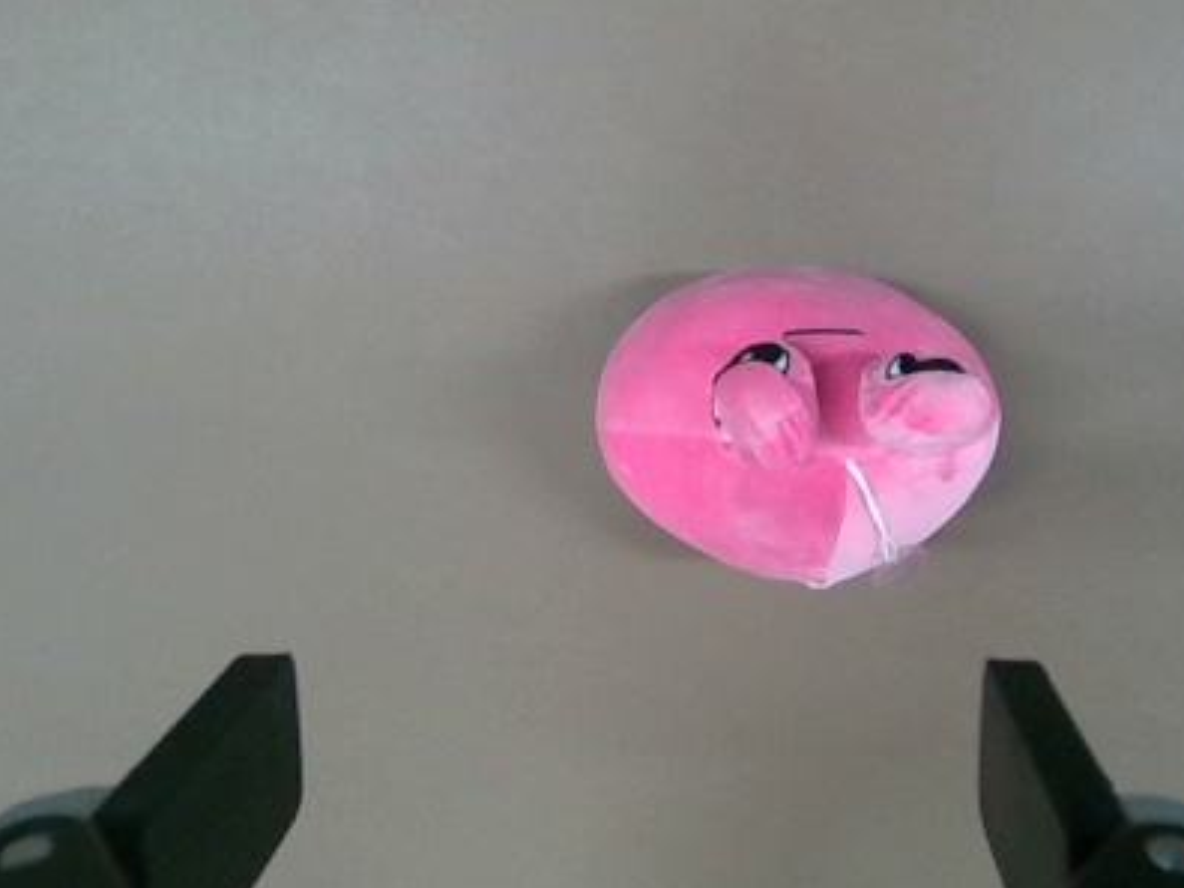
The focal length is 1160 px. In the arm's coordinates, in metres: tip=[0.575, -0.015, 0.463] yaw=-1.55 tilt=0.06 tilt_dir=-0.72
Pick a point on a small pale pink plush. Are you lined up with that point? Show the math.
Small pale pink plush: at (799, 420)
Spot straight below the gripper: (656, 397)
Error right in the picture ≈ 0.055 m
Error up in the picture ≈ 0.001 m
Picture right, in the arm's axes = (cos(yaw), sin(yaw)) = (cos(-1.55), sin(-1.55)) = (0.021, -1.000)
Picture up, in the arm's axes = (-sin(yaw), cos(yaw)) = (1.000, 0.021)
Move = error right × picture right + error up × picture up = 0.055 × (0.021, -1.000) + 0.001 × (1.000, 0.021) = (0.002, -0.055) m
New position = tip + move = (0.575, -0.015) + (0.002, -0.055) = (0.577, -0.070) m
Distance to move = √(0.002² + (-0.055)²) = 0.055 m
Lined up (within 0.02 m)? 0.055 ≥ 0.02, so no
